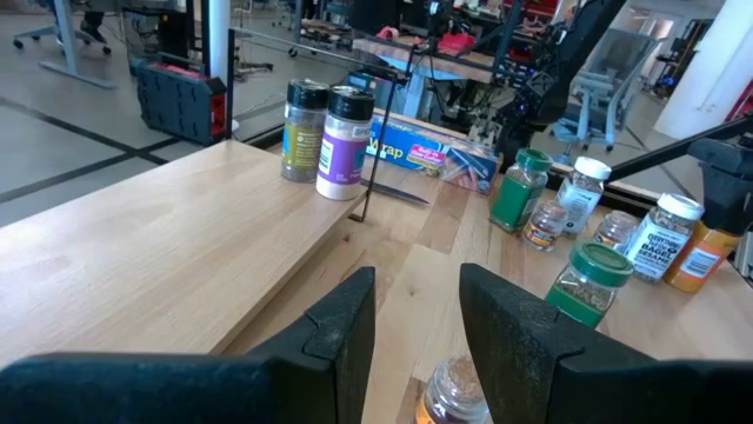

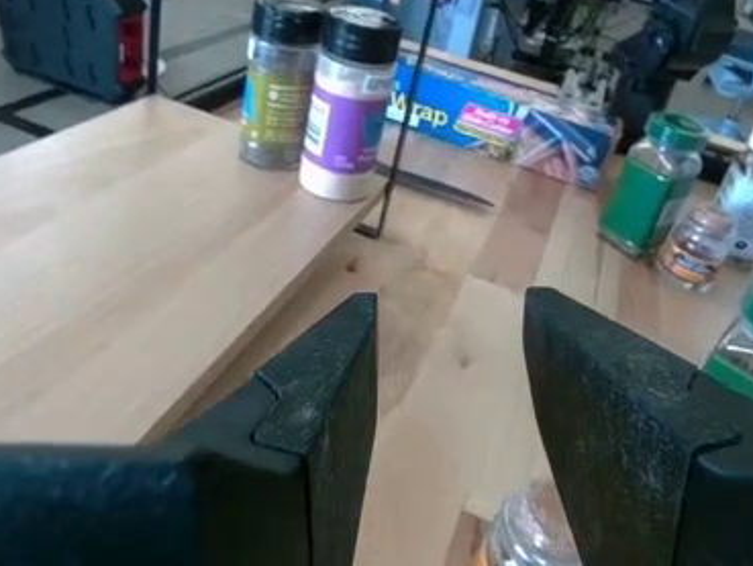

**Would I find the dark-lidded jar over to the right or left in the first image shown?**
right

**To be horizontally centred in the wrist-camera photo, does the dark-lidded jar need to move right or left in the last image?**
left

